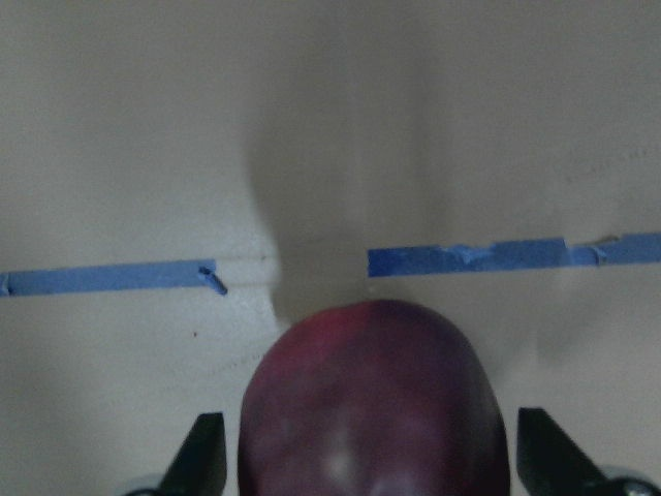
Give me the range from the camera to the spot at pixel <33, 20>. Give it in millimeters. 133 mm
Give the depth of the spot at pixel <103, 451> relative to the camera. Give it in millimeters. 202 mm
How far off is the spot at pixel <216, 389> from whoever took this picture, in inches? 7.1 in
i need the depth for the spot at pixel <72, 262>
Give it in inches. 6.5 in
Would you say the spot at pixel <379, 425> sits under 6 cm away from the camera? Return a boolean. False
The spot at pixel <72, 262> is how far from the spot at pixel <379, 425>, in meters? 0.118 m
